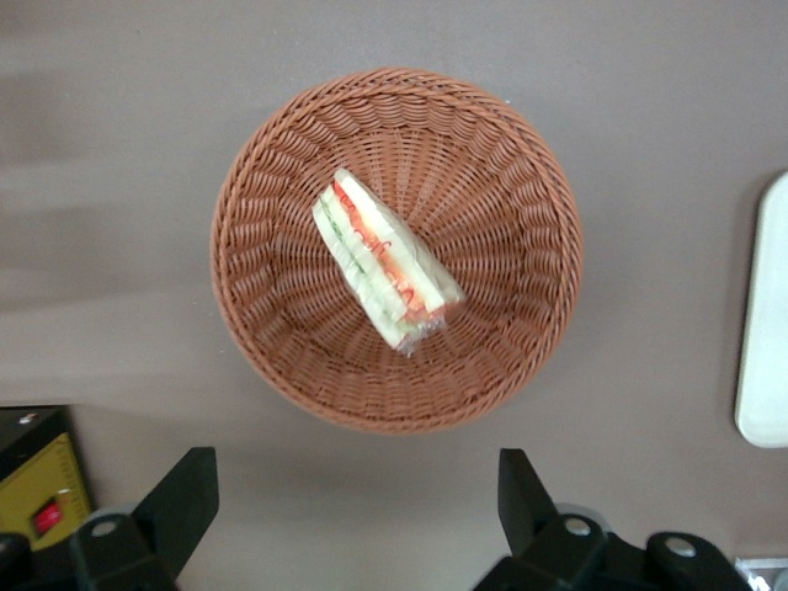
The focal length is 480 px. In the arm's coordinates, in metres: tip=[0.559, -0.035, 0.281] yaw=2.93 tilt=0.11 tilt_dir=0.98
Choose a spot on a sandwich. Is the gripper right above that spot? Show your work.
Sandwich: at (384, 275)
Spot straight below the gripper: (387, 317)
Offset right in the image ≈ -0.002 m
Offset up in the image ≈ 0.025 m
Image right, in the arm's axes = (cos(yaw), sin(yaw)) = (cos(2.93), sin(2.93)) = (-0.978, 0.210)
Image up, in the arm's axes = (-sin(yaw), cos(yaw)) = (-0.210, -0.978)
Move = offset right × image right + offset up × image up = -0.002 × (-0.978, 0.210) + 0.025 × (-0.210, -0.978) = (-0.003, -0.025) m
New position = tip + move = (0.559, -0.035) + (-0.003, -0.025) = (0.556, -0.060) m
Distance to move = √((-0.003)² + (-0.025)²) = 0.025 m
Lined up (within 0.02 m)? 0.025 ≥ 0.02, so no
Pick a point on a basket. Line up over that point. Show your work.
Basket: at (265, 320)
Spot straight below the gripper: (387, 317)
Offset right in the image ≈ -0.112 m
Offset up in the image ≈ -0.031 m
Image right, in the arm's axes = (cos(yaw), sin(yaw)) = (cos(2.93), sin(2.93)) = (-0.978, 0.210)
Image up, in the arm's axes = (-sin(yaw), cos(yaw)) = (-0.210, -0.978)
Move = offset right × image right + offset up × image up = -0.112 × (-0.978, 0.210) + (-0.031) × (-0.210, -0.978) = (0.116, 0.007) m
New position = tip + move = (0.559, -0.035) + (0.116, 0.007) = (0.675, -0.028) m
Distance to move = √(0.116² + 0.007²) = 0.116 m
Lined up before moving (within 0.02 m)? 0.116 ≥ 0.02, so no
